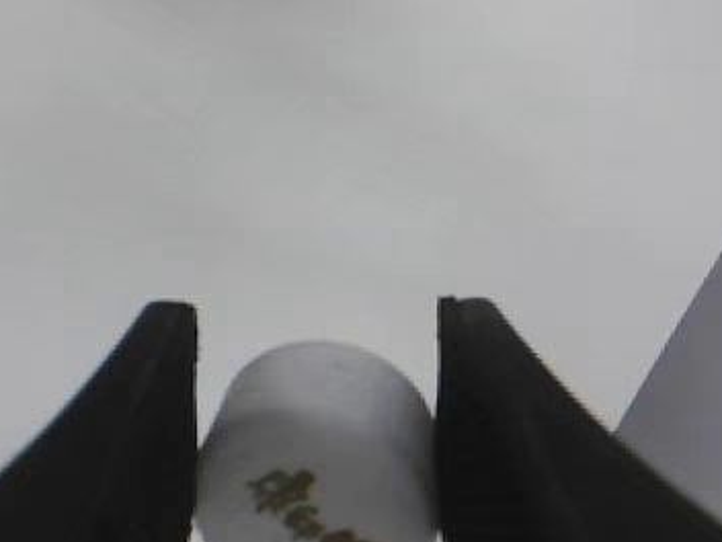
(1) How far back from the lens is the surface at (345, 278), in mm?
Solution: 417 mm
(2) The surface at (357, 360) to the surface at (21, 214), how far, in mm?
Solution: 273 mm
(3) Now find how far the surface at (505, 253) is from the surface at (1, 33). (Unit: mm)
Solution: 227 mm
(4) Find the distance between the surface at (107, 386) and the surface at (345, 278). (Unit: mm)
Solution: 321 mm
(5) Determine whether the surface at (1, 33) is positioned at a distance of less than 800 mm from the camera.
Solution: yes
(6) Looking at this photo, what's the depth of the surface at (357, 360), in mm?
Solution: 114 mm
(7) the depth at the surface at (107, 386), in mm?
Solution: 96 mm
